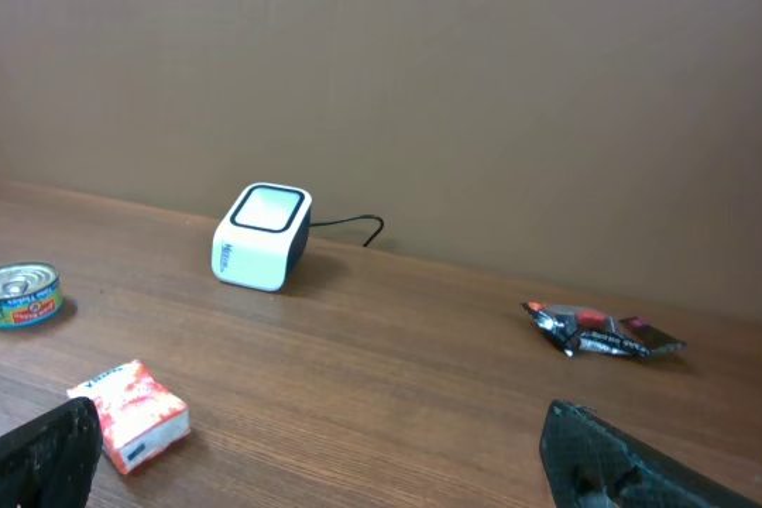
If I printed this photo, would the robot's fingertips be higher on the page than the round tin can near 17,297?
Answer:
no
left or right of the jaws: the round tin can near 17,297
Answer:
left
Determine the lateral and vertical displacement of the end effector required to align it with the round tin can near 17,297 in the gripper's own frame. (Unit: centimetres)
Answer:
left by 27.5cm and down by 13.5cm
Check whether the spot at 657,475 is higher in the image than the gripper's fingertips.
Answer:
no
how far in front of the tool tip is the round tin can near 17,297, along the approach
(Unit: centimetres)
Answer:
28.1cm
